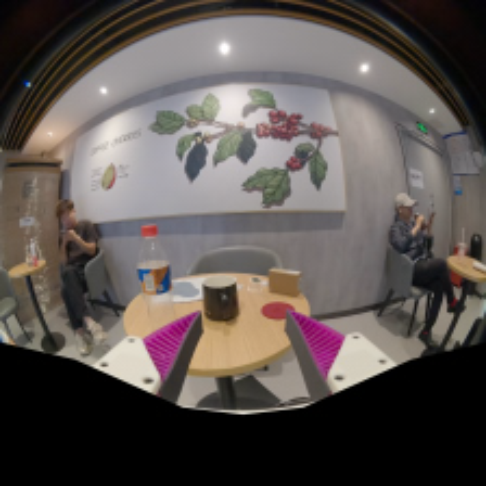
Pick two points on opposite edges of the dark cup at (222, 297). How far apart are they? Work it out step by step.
True size ≈ 8.0 cm
Opposite edges: (205, 297), (237, 297)
Apparent size = 237 - 205 = 32 px
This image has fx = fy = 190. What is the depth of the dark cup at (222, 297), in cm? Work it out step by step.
Depth = focal length · true size / apparent size = 190 · 8.0 / 32 = 47.5 cm
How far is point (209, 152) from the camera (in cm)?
140.1
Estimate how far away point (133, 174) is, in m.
1.461
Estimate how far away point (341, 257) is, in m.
1.515
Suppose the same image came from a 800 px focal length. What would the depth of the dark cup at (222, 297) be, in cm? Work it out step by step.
Depth = focal length · true size / apparent size = 800 · 8.0 / 32 = 200.0 cm
